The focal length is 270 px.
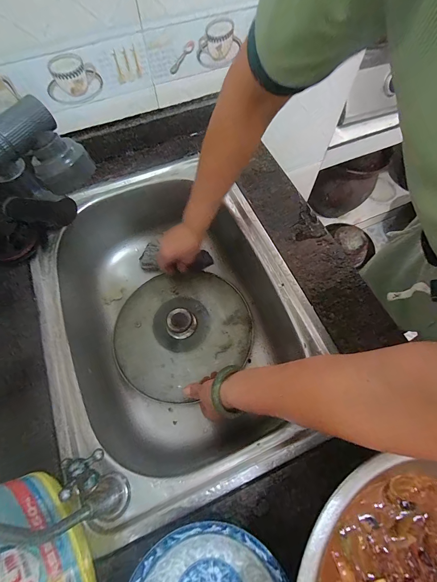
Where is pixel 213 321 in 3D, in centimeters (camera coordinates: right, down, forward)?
(-1.0, 5.9, 52.8)

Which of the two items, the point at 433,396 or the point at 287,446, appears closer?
the point at 433,396

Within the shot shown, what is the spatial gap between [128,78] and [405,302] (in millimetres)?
572

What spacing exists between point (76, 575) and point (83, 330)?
1.143ft

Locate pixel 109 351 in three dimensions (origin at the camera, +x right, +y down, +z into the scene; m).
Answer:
(-0.204, 0.114, 0.509)

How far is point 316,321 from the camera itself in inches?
15.02

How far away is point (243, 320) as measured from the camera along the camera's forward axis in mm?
527

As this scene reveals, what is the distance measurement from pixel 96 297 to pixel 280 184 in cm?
41.0

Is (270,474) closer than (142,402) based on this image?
Yes

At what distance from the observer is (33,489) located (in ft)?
0.836

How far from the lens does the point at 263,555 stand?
0.238m

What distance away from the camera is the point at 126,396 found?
471 millimetres

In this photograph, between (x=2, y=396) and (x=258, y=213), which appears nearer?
(x=2, y=396)

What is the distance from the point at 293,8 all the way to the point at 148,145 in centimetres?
36.6

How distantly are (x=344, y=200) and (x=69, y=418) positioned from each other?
1.213m

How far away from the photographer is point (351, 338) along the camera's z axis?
368mm

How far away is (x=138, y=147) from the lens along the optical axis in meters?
0.511

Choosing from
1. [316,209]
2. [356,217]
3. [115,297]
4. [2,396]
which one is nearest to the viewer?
[2,396]

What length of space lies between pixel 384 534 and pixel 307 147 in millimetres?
791

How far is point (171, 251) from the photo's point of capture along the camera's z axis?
48.0 cm

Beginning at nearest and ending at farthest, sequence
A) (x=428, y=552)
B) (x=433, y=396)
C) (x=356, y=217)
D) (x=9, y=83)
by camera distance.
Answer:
(x=433, y=396)
(x=428, y=552)
(x=9, y=83)
(x=356, y=217)

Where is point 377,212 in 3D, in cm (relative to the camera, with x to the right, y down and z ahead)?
(75.1, -37.1, 128.7)

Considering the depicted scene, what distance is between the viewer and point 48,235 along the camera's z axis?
0.443 metres
